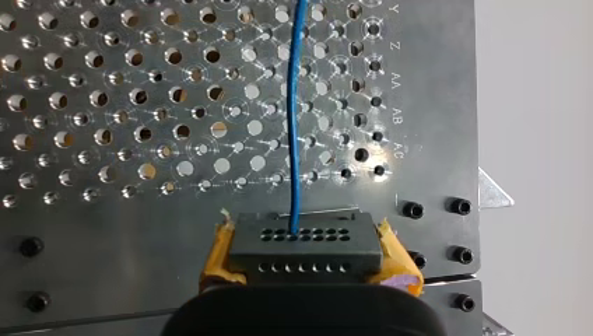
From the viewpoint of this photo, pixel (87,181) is 22.5 centimeters away.
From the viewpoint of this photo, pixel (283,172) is 23.8 centimeters away.
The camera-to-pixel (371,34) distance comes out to 23.9 centimeters.
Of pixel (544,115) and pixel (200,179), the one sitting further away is pixel (544,115).
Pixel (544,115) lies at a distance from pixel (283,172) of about 18.0 centimeters.
